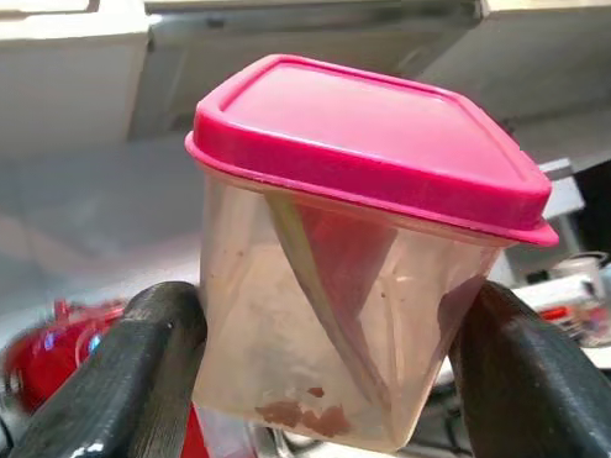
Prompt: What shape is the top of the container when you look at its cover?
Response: Square with rounded corners

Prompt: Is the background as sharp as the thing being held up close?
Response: No, the background is noticeably blurrier than the held object.

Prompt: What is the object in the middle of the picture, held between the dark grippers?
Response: A clear plastic container with a pink lid

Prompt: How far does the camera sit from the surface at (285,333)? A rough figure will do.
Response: 10 centimeters

